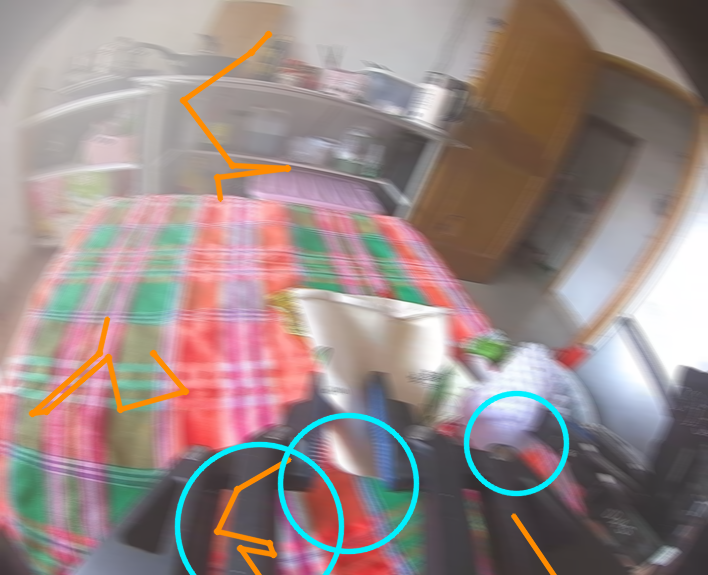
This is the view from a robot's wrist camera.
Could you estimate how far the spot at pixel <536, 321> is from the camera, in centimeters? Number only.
169.4

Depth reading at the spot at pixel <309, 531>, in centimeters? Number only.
13.0

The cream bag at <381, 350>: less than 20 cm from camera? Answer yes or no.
yes

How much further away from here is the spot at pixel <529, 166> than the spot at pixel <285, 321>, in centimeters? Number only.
85.3

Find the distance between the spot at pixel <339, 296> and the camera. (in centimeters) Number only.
12.1

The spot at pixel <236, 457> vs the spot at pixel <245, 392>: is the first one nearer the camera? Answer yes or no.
yes

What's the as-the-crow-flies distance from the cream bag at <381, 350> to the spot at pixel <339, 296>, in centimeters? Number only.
3.2

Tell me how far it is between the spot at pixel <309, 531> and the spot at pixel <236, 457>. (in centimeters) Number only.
11.6

